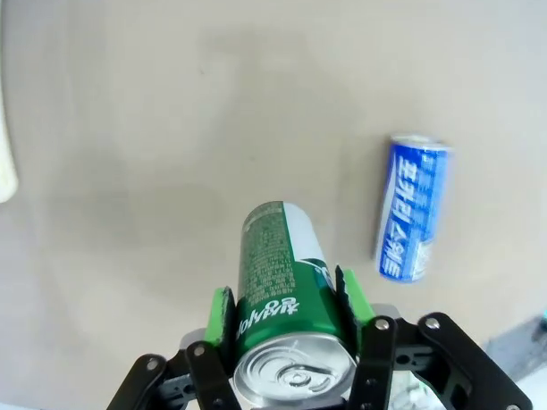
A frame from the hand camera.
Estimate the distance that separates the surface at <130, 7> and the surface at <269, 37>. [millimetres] Around 112 millimetres.
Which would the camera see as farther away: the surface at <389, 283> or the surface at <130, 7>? The surface at <389, 283> lies farther out.
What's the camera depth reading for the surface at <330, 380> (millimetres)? About 107 millimetres.
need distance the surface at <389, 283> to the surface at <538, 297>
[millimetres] Approximately 371 millimetres.
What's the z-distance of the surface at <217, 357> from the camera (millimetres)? Somewhere near 92 millimetres.
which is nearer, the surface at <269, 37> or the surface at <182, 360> I'd say the surface at <182, 360>.
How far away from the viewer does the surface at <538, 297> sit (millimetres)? 425 millimetres or so.
